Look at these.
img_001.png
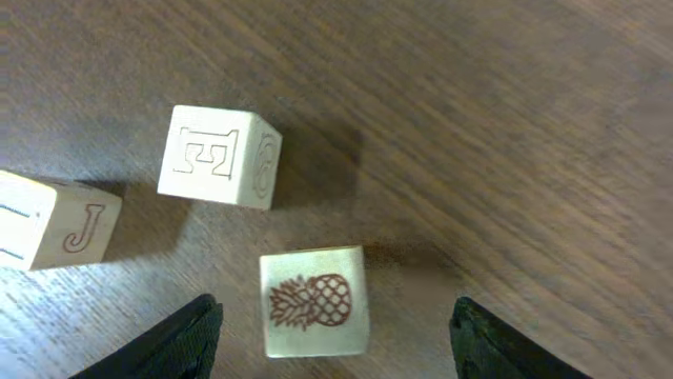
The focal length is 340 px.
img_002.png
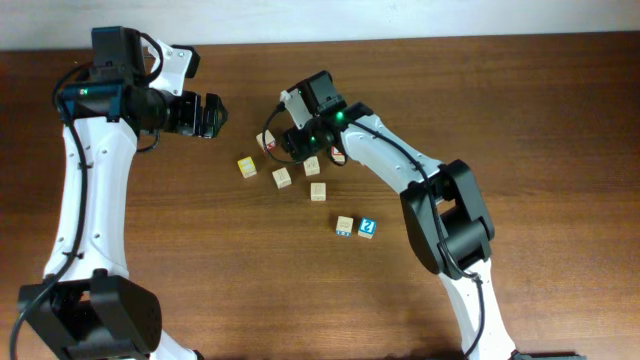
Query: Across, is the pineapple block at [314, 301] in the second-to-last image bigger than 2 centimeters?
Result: yep
